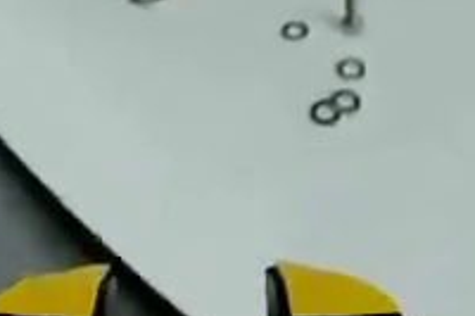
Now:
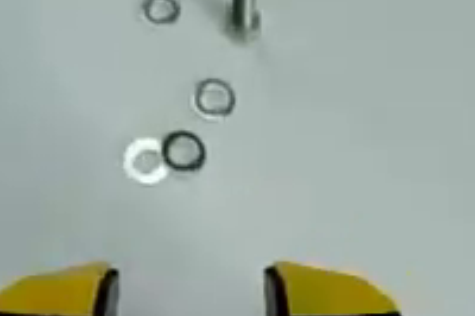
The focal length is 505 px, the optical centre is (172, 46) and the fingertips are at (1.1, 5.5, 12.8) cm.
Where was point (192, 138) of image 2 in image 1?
[348, 92]
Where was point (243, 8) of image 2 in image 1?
[353, 11]
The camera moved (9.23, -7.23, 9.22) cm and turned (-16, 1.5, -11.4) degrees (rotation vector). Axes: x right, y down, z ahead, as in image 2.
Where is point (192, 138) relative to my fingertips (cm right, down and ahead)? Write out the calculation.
Match in image 1: (348, 92)
Lens distortion: small
Corrected for the turn = (348, 92) rotated by (16, -1.5, 11.4) degrees = (336, -16)
Parallax in y = -16 - 138 = -154 px
Pixels from centre = -16 - 46 = -62 px
Depth = (focal length × move down - pixels from centre × move ahead) / parallax = (505 × (-7.23) - (-62) × 9.22) / (-154) = (-3651.15 - (-571.64)) / (-154) = -3079.51 / (-154) = 20.0 cm
Right of the camera = (x - centre x) × depth / focal length = (192 - 172) × 20.0 / 505 = 0.8 cm
Down from the camera = (y - centre y) × depth / focal length = (138 - 46) × 20.0 / 505 = 3.6 cm
From the fingertips = (right, down, depth) - fingertips = (0.8, 3.6, 20.0) - (1.1, 5.5, 12.8) = (-0.3, -1.9, 7.2) cm
If I closed now, would that point be between the fingertips? no
